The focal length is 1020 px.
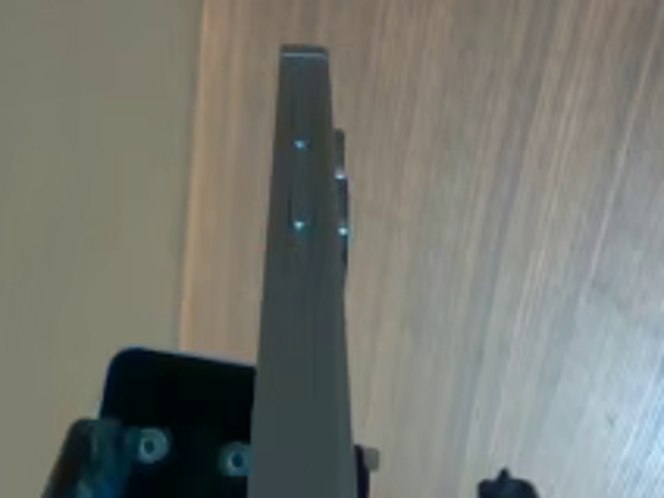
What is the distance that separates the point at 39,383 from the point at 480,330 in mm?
306

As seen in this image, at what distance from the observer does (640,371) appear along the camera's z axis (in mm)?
435

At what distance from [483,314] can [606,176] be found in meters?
0.10

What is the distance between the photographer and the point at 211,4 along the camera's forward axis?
1.942ft

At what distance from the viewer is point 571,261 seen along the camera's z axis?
448 millimetres

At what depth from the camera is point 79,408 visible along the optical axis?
2.241 feet

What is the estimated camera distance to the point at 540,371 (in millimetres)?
477

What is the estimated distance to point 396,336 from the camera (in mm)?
546

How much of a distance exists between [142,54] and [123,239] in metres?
0.12

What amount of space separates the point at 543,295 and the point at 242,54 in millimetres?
230

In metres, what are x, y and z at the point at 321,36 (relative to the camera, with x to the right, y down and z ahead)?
(-0.006, -0.109, 0.531)

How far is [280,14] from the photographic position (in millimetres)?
550

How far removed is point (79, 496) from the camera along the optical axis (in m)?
0.11

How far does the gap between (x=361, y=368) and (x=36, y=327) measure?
0.21 meters

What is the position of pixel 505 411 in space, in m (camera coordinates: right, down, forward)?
(0.085, 0.080, 0.499)

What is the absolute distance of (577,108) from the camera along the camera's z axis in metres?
0.43

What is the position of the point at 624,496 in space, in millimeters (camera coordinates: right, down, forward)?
(132, 112, 457)
